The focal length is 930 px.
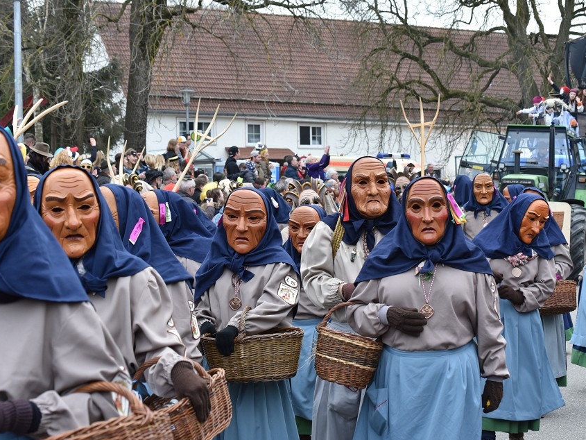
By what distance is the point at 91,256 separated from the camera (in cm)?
394

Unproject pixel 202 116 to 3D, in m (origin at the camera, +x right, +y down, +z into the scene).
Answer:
(-3.29, -3.73, 33.72)

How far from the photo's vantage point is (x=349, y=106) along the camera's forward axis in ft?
118

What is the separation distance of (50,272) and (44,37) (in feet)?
47.2

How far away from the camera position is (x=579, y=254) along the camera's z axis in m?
16.6

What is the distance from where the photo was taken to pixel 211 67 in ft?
110

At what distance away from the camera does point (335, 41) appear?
57.3ft

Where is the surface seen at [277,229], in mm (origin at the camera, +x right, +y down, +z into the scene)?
(-97, 57, 5631)

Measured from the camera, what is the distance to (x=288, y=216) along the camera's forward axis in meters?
9.91

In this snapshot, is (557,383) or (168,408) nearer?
(168,408)

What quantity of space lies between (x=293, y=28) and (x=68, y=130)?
202 inches

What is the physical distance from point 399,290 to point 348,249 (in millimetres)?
1087

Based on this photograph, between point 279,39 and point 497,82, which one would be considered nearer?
point 279,39

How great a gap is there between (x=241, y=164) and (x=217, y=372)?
12.2m

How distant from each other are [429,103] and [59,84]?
1570cm

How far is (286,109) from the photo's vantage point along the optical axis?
1482 inches

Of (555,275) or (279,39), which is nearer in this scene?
(555,275)

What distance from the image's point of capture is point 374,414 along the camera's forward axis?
4895 mm

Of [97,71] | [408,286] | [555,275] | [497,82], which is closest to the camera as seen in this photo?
[408,286]

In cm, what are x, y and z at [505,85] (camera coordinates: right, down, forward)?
(884, -559, 3859)

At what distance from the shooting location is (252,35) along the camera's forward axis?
1755cm

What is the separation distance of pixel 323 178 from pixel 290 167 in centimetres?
66

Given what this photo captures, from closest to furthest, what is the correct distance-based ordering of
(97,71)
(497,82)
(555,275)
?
1. (555,275)
2. (97,71)
3. (497,82)
